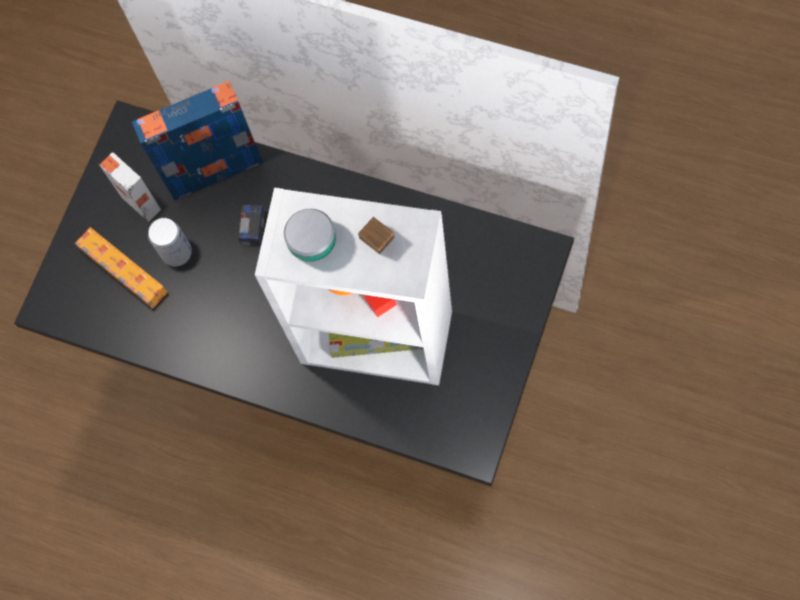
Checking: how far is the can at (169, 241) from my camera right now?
Approx. 2.69m.
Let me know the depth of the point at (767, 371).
Approx. 3.60m.
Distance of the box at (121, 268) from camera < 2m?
No.
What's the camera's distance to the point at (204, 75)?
Approx. 3.04m.
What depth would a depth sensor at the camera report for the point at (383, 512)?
Approx. 3.55m.
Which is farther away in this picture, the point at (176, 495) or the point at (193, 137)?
The point at (176, 495).
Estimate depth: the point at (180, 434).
Approx. 3.66m.
